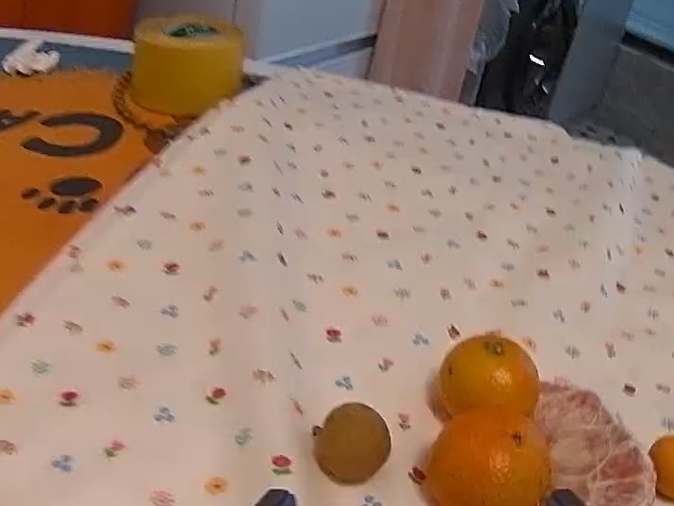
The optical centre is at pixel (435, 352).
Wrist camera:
Compute the position of the kiwi relative to the camera in centimeters. Axis convention: x forward, y left, z up.
Answer:
[23.6, 2.4, -3.2]
What is the camera-relative position of the yellow tape roll, in centimeters, with the axes x forward, y left, z up?
Answer:
[41.8, 15.7, 18.5]
